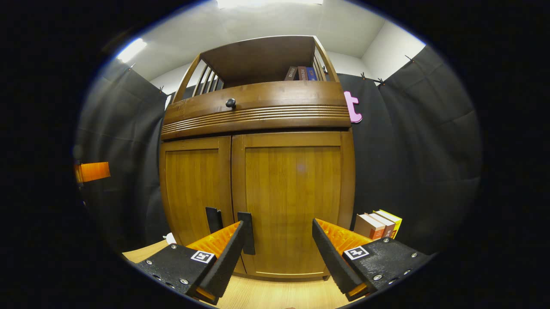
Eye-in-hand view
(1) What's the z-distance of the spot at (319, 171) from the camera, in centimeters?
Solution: Roughly 28.5 cm.
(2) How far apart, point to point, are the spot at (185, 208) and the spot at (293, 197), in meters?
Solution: Roughly 0.318 m in a straight line.
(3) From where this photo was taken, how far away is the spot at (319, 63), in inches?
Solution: Its depth is about 17.9 in.
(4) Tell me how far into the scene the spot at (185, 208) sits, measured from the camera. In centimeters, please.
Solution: About 32.2 cm from the camera.
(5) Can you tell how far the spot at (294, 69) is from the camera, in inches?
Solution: Somewhere near 21.7 in.
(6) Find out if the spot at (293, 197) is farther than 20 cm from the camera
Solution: yes
